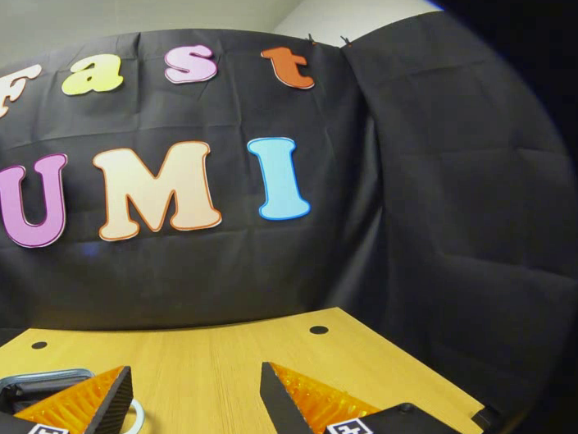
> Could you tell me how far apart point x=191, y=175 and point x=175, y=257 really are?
28.8cm.
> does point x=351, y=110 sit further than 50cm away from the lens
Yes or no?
Yes.
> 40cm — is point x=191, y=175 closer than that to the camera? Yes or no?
No.
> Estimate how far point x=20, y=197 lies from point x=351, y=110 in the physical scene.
134.5cm.
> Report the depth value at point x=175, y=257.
70.7cm.
